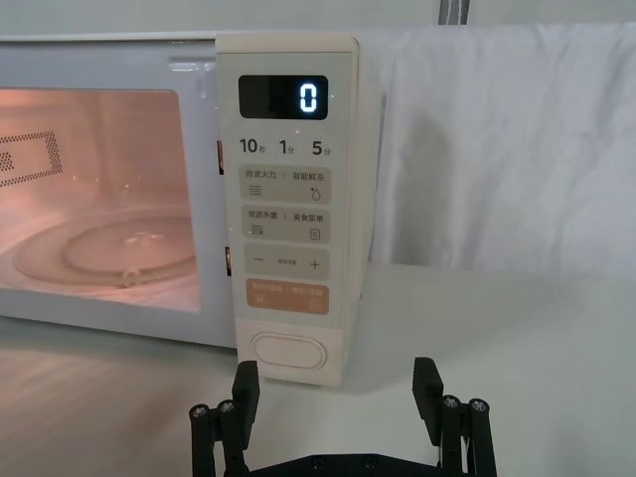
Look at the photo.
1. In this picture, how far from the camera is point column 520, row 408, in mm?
297 mm
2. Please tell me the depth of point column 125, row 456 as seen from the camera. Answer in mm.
252 mm
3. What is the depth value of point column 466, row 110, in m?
0.524 m
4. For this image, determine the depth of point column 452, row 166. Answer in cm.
55.3 cm
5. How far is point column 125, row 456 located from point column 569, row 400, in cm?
32.9 cm
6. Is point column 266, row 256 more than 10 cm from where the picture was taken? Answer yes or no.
yes
